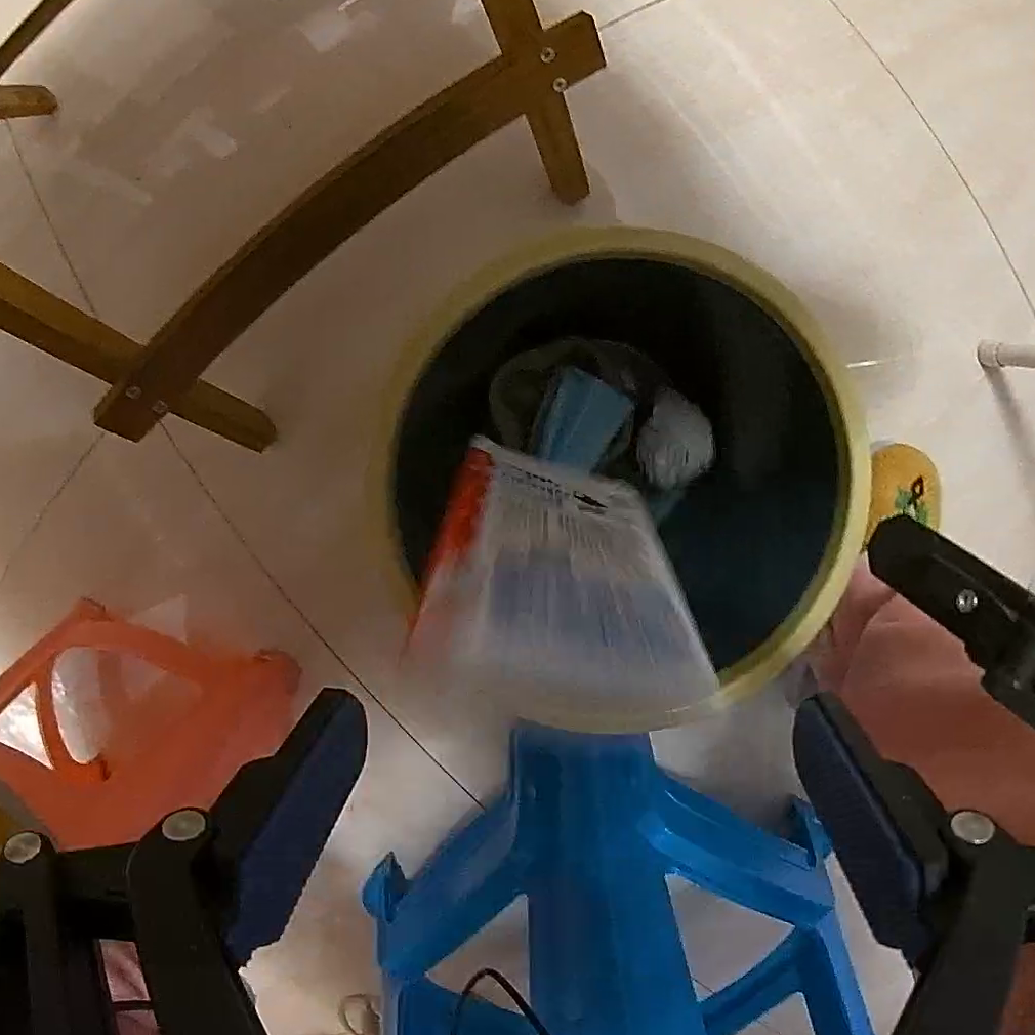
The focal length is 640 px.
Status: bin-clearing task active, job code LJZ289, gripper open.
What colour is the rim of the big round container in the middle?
The rim is a pale yellow.
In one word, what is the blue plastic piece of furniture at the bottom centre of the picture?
Stool
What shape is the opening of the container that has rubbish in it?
The opening is round.
I'm wondering whether the white crumpled wad at pixel 677,444 is less wide than 4 centimetres.
no
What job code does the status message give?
Job code LJZ289
